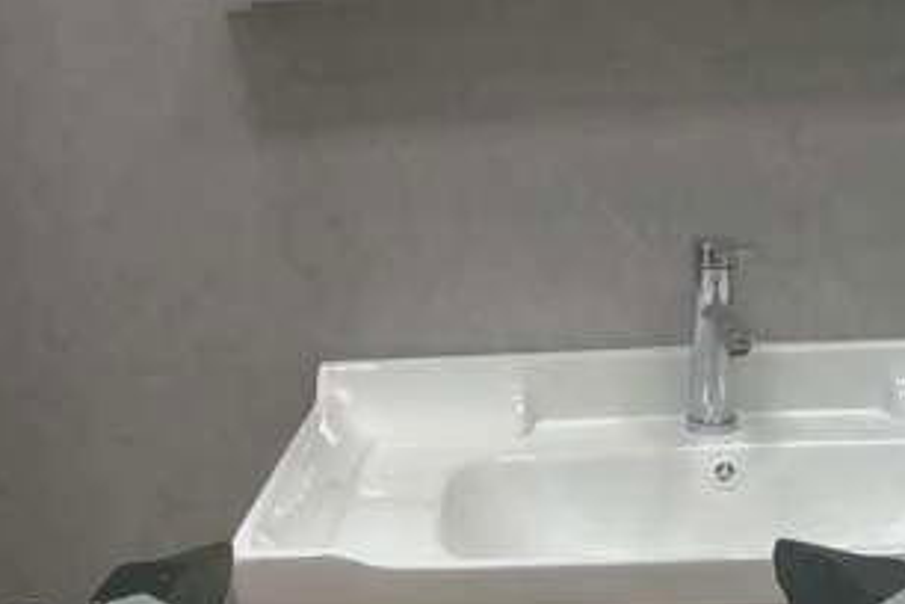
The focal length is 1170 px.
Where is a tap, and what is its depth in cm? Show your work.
Location: (720, 339)
Endpoints: (715, 435), (727, 240)
Size in pixels = √((727 − 715)² + (435 − 240)²) = 195 px
True size ≈ 19.3 cm
Depth = focal length × true size / size in pixels = 1170 × 19.3 / 195 = 115.8 cm
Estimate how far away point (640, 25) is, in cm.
115.0
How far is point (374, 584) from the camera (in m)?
0.763
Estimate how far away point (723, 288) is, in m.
1.099
